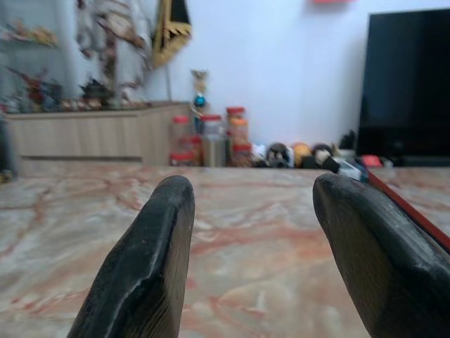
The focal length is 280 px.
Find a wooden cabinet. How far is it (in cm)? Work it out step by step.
Location: (85, 129)
Endpoints: (14, 142), (168, 133)
Apparent size = √((168 - 14)² + (142 - 133)²) = 154 px
Real size ≈ 57.5 cm
Depth = focal length · real size / apparent size = 280 · 57.5 / 154 = 104.5 cm
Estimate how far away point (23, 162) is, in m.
1.085
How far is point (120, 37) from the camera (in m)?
1.178
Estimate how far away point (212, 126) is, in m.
1.334
